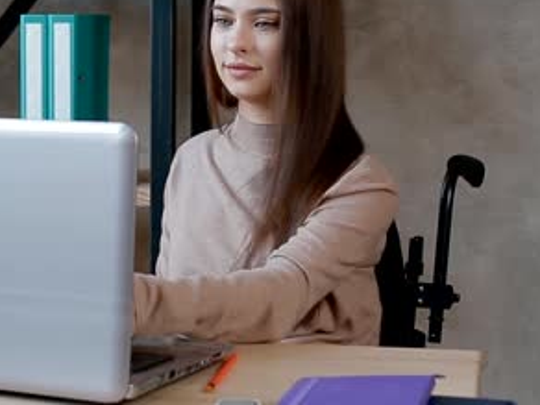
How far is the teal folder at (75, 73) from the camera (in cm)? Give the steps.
Edges: (79, 13), (79, 120)
Real span across the view ≈ 21.5 cm
Apparent span = 120 - 13 = 107 px
Focal length ≈ 1230 px
Depth = focal length · real span / apparent span = 1230 · 21.5 / 107 = 247.1 cm
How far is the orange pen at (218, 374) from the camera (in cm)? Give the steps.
Edges: (236, 353), (207, 392)
Real span across the view ≈ 5.0 cm
Apparent span = √((236 - 207)² + (392 - 353)²) = 49 px
Depth = focal length · real span / apparent span = 1230 · 5.0 / 49 = 125.5 cm
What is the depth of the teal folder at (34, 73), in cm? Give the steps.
Edges: (33, 14), (33, 119)
Real span across the view ≈ 21.4 cm
Apparent span = 119 - 14 = 105 px
Depth = focal length · real span / apparent span = 1230 · 21.4 / 105 = 250.7 cm
